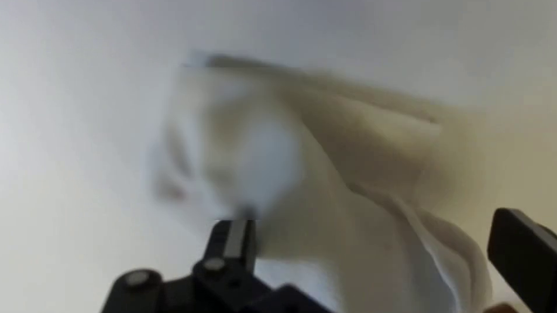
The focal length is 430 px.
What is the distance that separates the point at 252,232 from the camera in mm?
138

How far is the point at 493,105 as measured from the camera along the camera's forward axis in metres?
0.241

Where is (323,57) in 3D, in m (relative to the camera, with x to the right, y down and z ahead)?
(0.024, -0.052, 0.226)

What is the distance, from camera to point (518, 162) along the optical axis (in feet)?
0.831

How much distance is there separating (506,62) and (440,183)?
0.075 metres

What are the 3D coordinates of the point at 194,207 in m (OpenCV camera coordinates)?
(-0.046, 0.028, 0.235)

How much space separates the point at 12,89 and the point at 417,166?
0.703 feet

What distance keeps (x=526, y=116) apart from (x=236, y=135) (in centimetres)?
16.8

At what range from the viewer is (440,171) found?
24.7 cm

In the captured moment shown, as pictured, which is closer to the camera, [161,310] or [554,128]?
[161,310]

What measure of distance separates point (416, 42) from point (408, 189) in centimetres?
8.1

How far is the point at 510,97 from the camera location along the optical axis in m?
0.240

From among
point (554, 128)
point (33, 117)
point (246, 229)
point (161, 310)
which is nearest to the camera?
point (161, 310)

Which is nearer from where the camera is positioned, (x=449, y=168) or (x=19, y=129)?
(x=19, y=129)

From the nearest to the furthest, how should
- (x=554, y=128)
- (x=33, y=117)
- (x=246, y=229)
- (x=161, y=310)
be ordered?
(x=161, y=310)
(x=246, y=229)
(x=33, y=117)
(x=554, y=128)

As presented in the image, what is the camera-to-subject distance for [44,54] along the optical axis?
0.697 feet

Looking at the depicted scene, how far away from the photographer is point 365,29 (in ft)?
0.735

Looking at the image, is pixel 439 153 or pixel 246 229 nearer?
pixel 246 229

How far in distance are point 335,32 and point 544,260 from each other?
5.72 inches

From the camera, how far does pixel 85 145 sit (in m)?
0.227

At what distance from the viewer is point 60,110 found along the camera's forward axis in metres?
0.221

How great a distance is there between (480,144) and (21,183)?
25.4 centimetres

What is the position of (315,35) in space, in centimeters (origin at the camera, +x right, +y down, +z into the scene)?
(1.9, -6.2, 22.2)
